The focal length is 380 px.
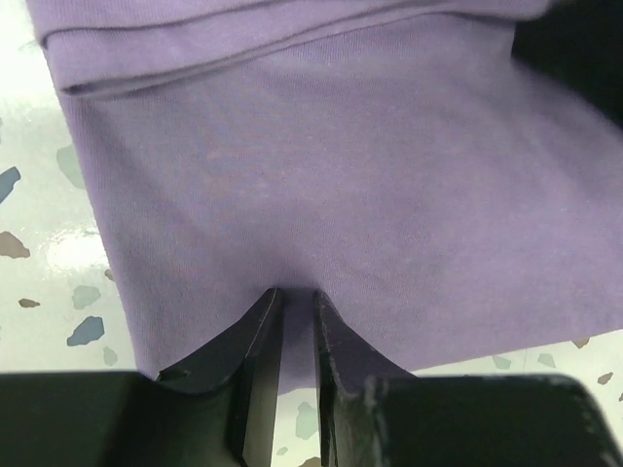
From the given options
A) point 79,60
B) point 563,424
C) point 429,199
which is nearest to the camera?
point 563,424

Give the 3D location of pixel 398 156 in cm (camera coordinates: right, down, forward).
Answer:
(3.0, -2.9, 13.9)

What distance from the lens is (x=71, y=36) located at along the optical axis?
10.2 cm

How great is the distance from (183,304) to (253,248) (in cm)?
3.2

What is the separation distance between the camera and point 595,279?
175 mm

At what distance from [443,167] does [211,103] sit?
3.38 inches

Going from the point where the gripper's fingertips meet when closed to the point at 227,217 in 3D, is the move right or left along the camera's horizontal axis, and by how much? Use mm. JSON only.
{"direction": "left", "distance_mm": 23}

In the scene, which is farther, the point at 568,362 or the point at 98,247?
the point at 568,362

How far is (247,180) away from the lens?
13.0 centimetres

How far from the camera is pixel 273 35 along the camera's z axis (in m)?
0.113

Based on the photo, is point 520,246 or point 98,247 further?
point 520,246

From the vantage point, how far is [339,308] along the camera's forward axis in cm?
15.3

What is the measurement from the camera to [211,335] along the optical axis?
14.4cm

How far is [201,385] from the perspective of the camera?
2.53 inches

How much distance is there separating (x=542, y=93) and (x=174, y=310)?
0.512ft

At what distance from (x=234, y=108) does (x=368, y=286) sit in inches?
3.27

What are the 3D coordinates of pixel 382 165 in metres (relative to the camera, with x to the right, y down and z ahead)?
(0.023, -0.026, 0.139)

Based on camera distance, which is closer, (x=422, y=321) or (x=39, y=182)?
(x=39, y=182)

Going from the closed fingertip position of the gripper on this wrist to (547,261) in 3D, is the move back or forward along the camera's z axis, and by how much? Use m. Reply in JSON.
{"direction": "forward", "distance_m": 0.018}

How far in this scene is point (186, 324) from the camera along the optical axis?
0.457 feet

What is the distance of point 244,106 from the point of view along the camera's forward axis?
123 mm

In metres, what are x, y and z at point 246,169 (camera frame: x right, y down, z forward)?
(-0.024, -0.023, 0.129)

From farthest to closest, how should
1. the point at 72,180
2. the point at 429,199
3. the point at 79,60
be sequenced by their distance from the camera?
the point at 429,199 > the point at 72,180 > the point at 79,60

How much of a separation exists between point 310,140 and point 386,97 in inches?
1.20

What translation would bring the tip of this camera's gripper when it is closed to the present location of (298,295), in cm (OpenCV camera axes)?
(0.1, -0.1, 0.0)

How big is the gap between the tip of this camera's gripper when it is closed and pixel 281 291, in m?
0.010

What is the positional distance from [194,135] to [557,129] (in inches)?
5.33
